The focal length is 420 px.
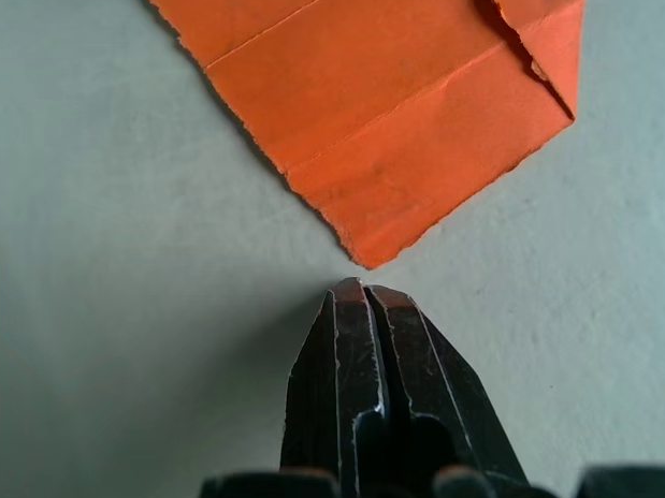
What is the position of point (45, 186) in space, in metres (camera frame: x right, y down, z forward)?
(-0.078, -0.017, 0.113)

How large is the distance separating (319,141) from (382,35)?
36 mm

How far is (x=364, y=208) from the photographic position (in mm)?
110

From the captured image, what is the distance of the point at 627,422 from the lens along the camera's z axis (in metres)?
0.099

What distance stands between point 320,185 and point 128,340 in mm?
62

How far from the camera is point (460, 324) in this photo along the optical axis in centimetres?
10.6

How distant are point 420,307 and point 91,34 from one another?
0.396 feet

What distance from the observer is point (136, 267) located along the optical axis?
0.109m

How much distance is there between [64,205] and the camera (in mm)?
112

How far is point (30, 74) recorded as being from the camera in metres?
0.118

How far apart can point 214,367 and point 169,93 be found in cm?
7.6

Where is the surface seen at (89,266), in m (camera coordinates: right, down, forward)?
(-0.063, 0.005, 0.109)

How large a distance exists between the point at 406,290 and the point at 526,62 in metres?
0.073

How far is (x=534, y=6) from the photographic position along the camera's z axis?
116mm

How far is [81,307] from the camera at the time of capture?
107mm

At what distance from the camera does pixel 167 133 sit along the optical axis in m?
0.116

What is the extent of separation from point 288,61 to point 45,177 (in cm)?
7.3

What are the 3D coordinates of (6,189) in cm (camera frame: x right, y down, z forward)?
(-8.7, -1.6, 11.2)
